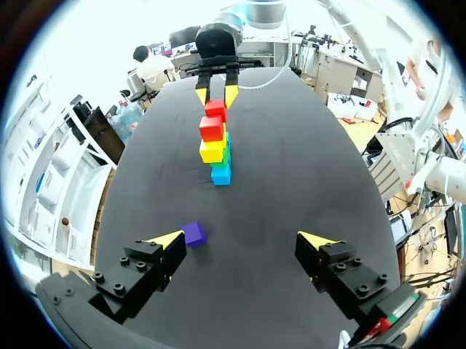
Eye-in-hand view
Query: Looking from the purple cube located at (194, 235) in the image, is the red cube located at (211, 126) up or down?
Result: Up
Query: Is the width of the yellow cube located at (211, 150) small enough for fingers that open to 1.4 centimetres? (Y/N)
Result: N
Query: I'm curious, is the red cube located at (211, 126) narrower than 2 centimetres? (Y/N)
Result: N
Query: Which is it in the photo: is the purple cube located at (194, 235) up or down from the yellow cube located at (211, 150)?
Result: Down
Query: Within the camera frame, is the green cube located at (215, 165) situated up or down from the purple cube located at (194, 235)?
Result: Up
